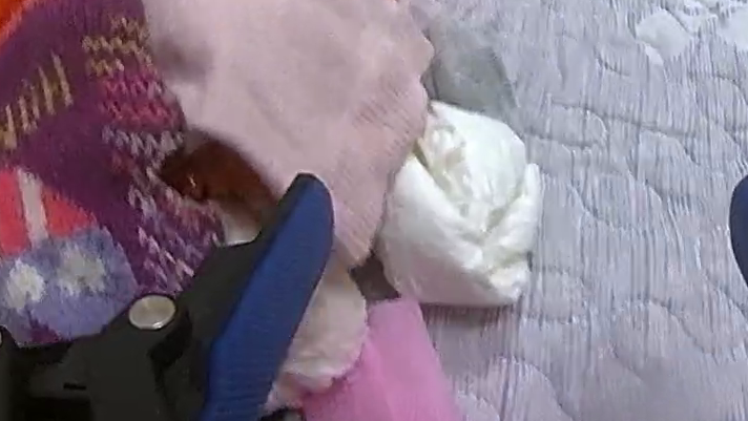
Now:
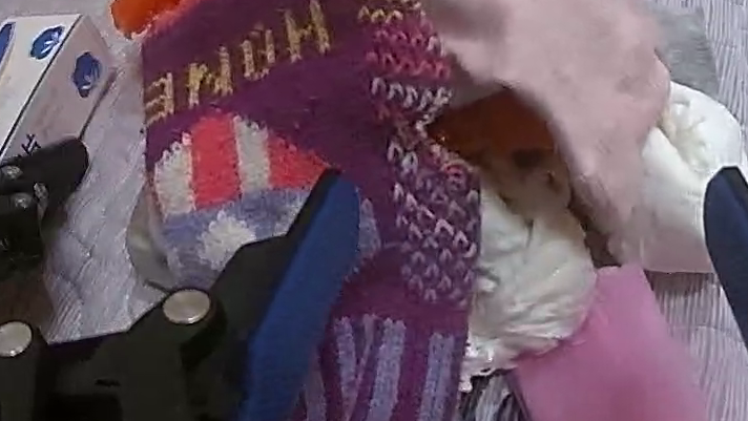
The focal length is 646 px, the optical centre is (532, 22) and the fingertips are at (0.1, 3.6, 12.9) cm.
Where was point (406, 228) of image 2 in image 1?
[153, 271]
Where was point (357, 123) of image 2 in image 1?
[101, 172]
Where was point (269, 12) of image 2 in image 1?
[29, 68]
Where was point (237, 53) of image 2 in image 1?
[16, 108]
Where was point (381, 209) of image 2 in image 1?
[132, 253]
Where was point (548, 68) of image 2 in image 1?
[256, 108]
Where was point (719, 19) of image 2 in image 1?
[533, 27]
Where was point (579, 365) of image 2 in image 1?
[355, 404]
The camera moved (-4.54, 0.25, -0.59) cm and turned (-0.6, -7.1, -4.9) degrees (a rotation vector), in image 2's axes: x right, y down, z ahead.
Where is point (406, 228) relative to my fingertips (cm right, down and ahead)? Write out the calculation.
Match in image 1: (153, 271)
Lens distortion: too large to triangulate
Depth by eye ≈ 13.3 cm
Right of the camera ≈ -2.7 cm
Down from the camera ≈ 4.5 cm
From the fingertips = (right, down, depth) − fingertips = (-2.7, 4.5, 13.3) − (0.1, 3.6, 12.9) = (-2.8, 0.9, 0.4) cm
Between the fingers? maybe
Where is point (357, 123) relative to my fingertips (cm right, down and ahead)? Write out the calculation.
Match in image 1: (101, 172)
Lens distortion: too large to triangulate
Depth by eye ≈ 13.3 cm
Right of the camera ≈ -3.7 cm
Down from the camera ≈ 2.2 cm
From the fingertips = (right, down, depth) − fingertips = (-3.7, 2.2, 13.3) − (0.1, 3.6, 12.9) = (-3.8, -1.4, 0.4) cm
Between the fingers? maybe
